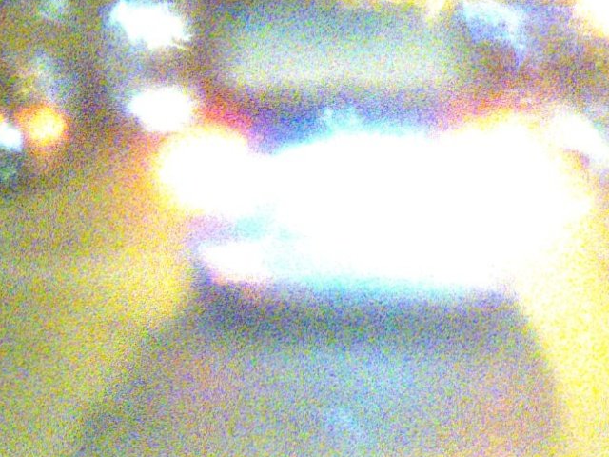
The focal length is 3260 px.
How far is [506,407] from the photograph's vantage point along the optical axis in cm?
1486

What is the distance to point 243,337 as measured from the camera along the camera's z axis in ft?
58.4

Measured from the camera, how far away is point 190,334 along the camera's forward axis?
714 inches

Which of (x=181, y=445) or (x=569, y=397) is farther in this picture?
(x=569, y=397)

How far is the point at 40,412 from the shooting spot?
14.6 m

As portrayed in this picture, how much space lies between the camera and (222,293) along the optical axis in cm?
1772

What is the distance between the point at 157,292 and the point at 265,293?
61 cm

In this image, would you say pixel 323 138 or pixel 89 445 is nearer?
pixel 89 445

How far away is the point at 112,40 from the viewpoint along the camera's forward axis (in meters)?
68.7

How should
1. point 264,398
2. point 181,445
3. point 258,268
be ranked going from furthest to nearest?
1. point 258,268
2. point 264,398
3. point 181,445

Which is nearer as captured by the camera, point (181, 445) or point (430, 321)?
point (181, 445)

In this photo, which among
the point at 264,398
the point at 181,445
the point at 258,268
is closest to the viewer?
the point at 181,445

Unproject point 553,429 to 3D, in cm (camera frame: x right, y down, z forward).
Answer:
(106, 85, 1395)

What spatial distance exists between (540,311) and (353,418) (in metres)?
3.83

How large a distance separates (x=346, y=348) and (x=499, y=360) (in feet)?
2.72

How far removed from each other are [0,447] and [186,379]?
2.77 meters

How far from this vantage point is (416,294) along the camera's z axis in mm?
17688

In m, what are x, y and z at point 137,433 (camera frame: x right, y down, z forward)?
(-0.69, 0.84, 13.49)

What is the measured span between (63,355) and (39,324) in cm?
219

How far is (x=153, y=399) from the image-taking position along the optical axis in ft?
48.9

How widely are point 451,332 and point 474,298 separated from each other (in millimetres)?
403

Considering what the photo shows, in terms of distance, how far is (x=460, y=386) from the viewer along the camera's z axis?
50.3ft

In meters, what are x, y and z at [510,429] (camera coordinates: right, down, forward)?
(0.87, 0.85, 13.83)
